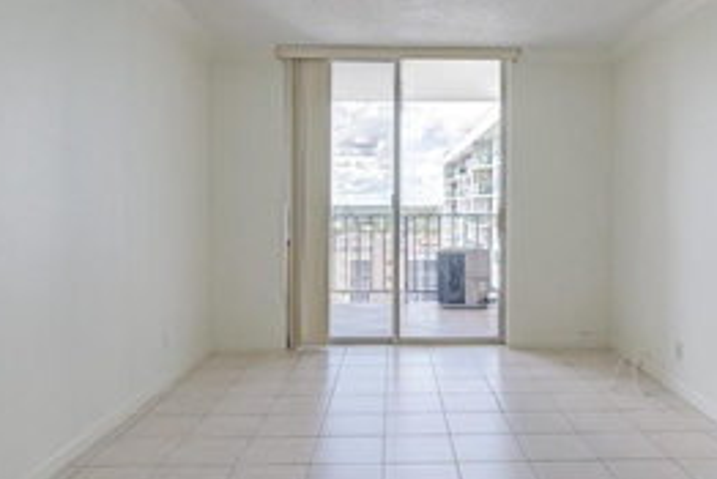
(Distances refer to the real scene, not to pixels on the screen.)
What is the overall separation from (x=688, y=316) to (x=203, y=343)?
11.9 ft

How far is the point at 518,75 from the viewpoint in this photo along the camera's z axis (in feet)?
17.6

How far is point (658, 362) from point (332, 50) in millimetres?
3369

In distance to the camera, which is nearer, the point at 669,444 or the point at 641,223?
the point at 669,444

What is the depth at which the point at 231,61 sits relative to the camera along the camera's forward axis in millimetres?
5534

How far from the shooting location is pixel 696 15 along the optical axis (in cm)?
376

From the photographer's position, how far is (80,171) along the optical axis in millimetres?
3322

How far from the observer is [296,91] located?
5496 mm

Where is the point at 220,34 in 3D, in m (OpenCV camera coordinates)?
(-1.01, -1.57, 5.09)

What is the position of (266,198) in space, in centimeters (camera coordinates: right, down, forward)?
(-71, -36, 557)

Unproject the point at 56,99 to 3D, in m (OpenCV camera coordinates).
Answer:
(-1.31, -0.63, 3.07)

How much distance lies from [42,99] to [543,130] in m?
3.79

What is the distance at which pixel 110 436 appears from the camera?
365cm

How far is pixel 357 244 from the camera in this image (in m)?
8.77

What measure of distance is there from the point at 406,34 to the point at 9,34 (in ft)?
9.39

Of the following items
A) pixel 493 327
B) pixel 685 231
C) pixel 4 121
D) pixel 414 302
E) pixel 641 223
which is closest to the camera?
pixel 4 121

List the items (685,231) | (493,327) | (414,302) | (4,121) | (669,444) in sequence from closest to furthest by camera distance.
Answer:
(4,121) < (669,444) < (685,231) < (493,327) < (414,302)

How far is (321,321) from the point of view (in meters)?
5.69

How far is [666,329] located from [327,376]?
7.75 feet

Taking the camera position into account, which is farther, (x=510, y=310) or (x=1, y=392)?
(x=510, y=310)

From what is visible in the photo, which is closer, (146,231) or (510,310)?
(146,231)

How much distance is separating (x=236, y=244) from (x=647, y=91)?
343 centimetres

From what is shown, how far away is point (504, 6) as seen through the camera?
4142 millimetres
